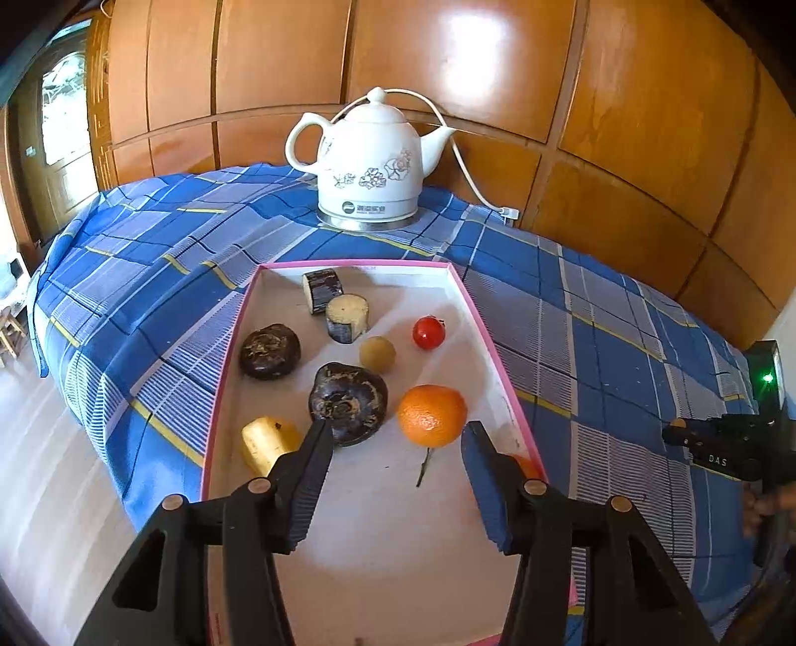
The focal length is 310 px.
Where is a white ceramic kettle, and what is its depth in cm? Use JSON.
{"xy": [370, 166], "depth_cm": 32.2}
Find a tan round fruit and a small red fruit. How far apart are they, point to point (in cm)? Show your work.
Tan round fruit: at (377, 353), depth ≈ 21.2 cm
Small red fruit: at (429, 333), depth ≈ 23.2 cm
Gap in the image plane ≈ 4.0 cm
Depth gap = 23.2 - 21.2 = 2.0 cm
Distance = √(gap in the image plane² + depth gap²) = √(4.0² + 2.0²) = 4.5 cm
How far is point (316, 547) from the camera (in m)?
0.136
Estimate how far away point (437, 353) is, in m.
0.243
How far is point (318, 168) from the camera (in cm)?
35.5
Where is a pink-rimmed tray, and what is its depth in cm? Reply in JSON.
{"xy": [464, 356], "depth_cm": 24.3}
